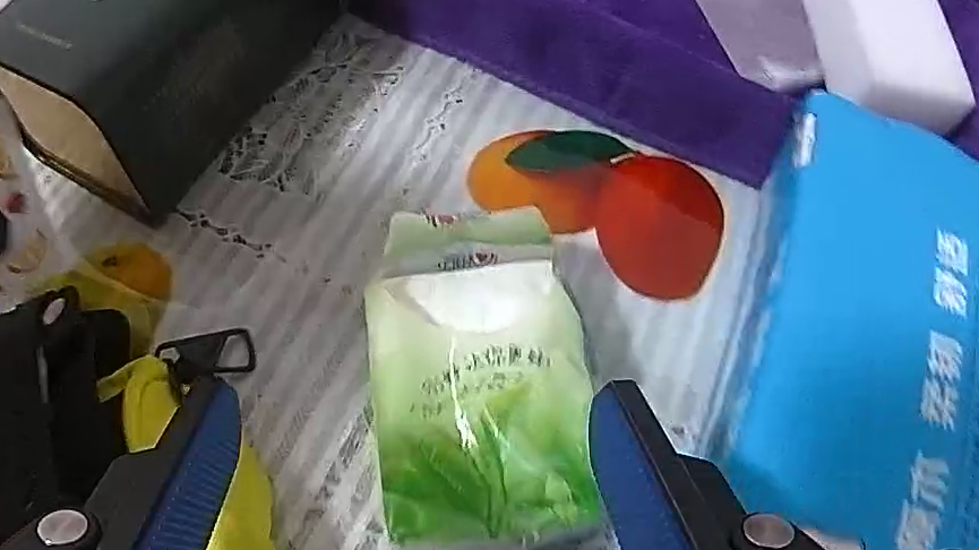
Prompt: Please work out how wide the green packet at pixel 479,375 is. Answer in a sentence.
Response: A gripper closing on the green packet at pixel 479,375 needs an opening of about 5.2 centimetres.

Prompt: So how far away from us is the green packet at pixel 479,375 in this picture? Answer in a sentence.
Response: In this image, the depth of the green packet at pixel 479,375 is roughly 16.3 centimetres.

